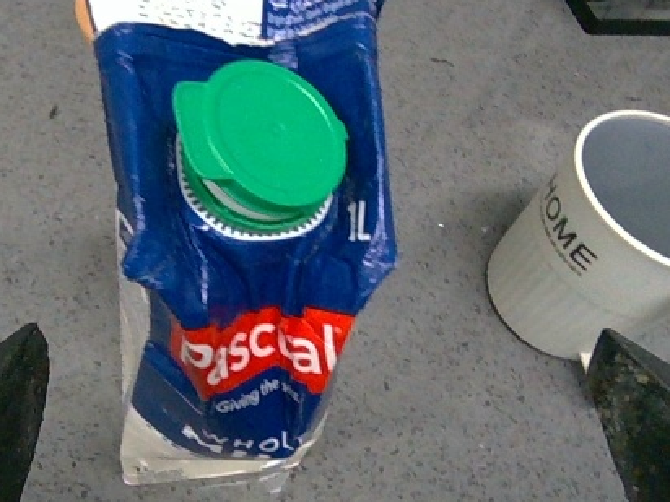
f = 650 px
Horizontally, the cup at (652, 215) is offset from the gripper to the right.
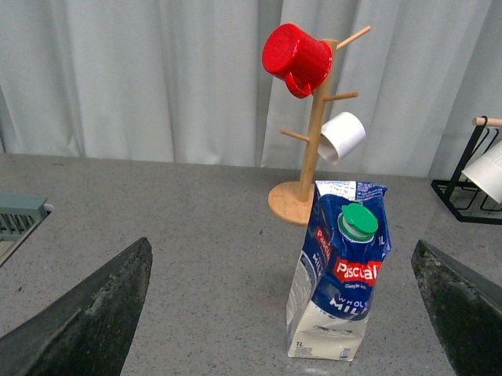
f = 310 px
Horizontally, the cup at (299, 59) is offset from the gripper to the right.
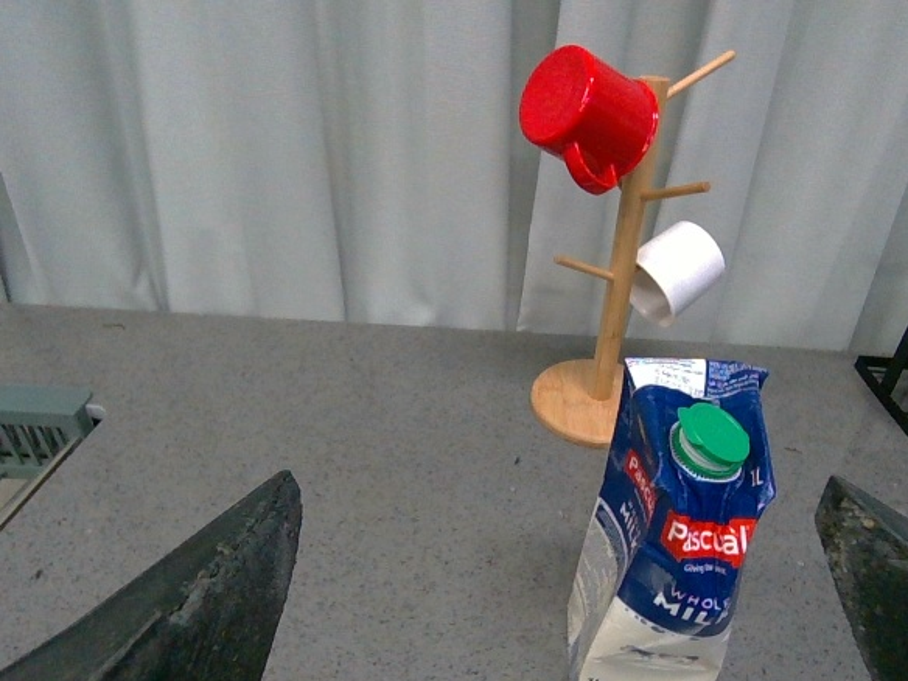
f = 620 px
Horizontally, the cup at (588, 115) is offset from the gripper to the right.
